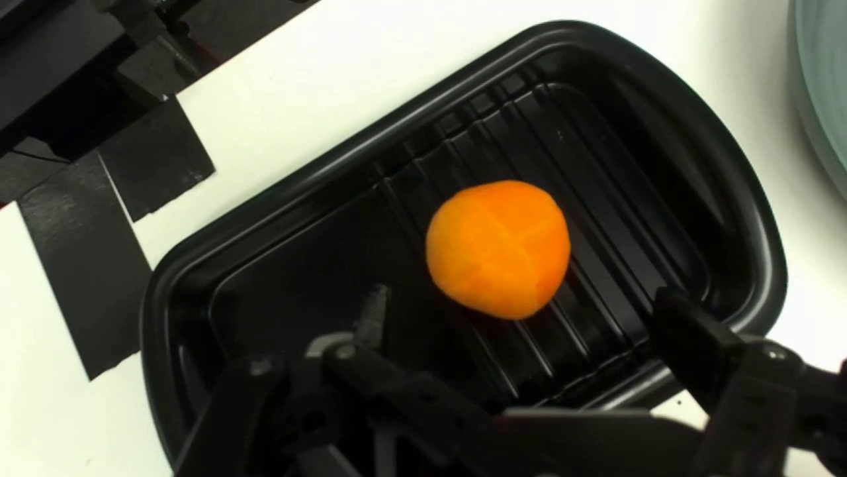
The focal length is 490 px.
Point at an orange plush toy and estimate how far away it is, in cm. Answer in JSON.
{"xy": [497, 250], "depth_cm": 17.5}
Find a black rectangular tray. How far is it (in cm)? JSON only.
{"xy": [334, 154], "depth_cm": 20.7}
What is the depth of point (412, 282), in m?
0.221
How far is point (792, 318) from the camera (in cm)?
20.8
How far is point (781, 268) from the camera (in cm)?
18.8
